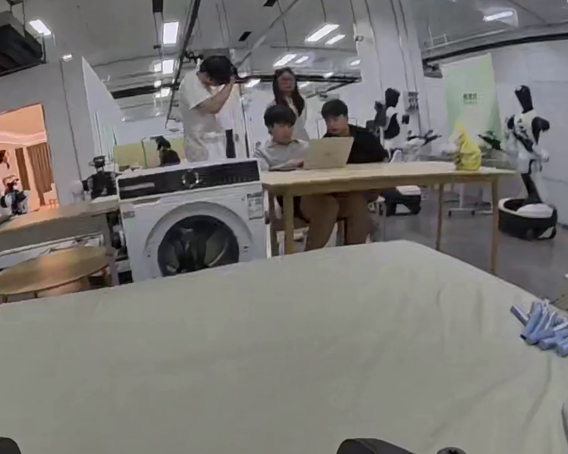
| the point at x=62, y=190 depth | 17.1 ft. |
| dist the point at x=376, y=11 to the point at x=62, y=190 | 22.2 ft. |
| the point at x=178, y=308 or the point at x=27, y=355 farther away | The point at x=178, y=308. |
| sensor-to-point at x=376, y=11 distance | 19.4 ft. |
| the point at x=51, y=145 depth from viewpoint | 16.4 ft. |
